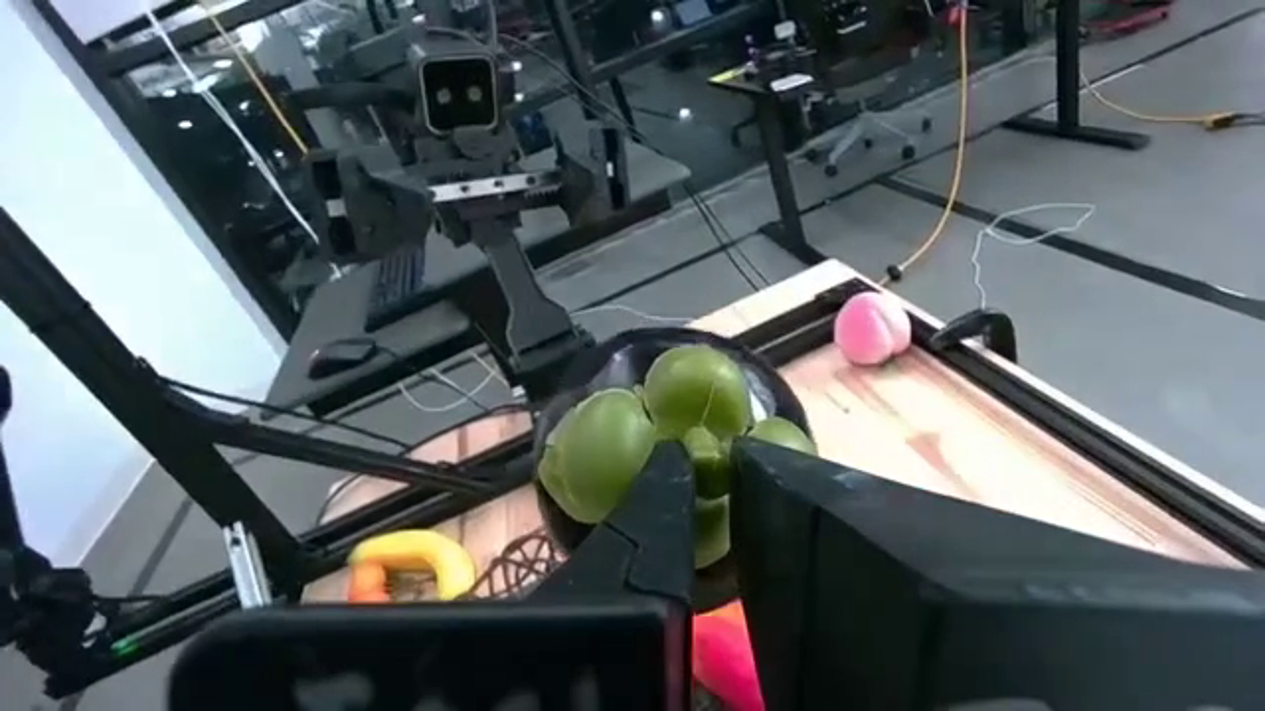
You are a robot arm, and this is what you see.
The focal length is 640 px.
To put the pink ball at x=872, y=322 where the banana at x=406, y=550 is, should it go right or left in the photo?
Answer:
left
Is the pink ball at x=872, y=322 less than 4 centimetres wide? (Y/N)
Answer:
N
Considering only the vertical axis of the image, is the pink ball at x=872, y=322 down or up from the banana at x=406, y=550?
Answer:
up
